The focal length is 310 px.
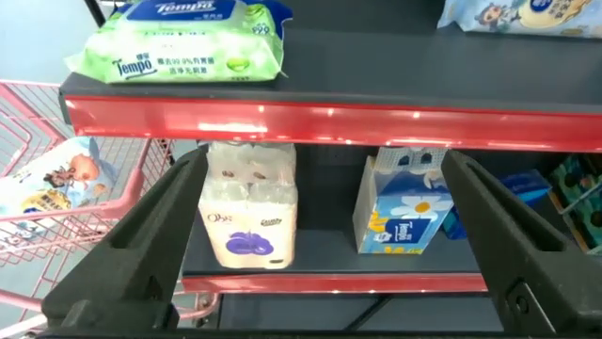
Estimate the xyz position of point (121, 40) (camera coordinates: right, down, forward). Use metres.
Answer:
(-0.157, -0.115, 0.270)

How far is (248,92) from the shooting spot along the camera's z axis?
0.960ft

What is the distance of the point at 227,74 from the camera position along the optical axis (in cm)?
28.4

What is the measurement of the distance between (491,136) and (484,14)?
179 mm

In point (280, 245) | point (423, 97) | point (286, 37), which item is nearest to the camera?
point (423, 97)

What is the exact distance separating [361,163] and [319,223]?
0.203 m

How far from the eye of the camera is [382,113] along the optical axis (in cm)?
29.7

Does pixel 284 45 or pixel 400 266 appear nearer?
pixel 284 45

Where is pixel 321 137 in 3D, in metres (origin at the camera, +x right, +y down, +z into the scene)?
(0.020, -0.032, 0.302)

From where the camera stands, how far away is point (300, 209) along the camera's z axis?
0.703 m

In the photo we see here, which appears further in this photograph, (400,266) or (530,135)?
(400,266)

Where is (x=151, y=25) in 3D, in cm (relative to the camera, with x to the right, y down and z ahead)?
(-13.1, -12.8, 27.1)

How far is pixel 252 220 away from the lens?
50.1 centimetres

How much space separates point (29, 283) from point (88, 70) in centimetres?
119.4

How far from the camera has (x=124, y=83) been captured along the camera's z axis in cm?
29.6

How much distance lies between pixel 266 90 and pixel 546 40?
1.242 feet

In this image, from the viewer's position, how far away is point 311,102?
0.979 ft

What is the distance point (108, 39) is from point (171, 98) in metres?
0.070

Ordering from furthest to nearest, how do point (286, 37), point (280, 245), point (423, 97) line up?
point (280, 245) → point (286, 37) → point (423, 97)

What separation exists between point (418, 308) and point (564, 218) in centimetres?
47.2

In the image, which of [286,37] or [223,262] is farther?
[223,262]

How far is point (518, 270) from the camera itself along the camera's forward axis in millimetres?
82

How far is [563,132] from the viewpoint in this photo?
12.21 inches
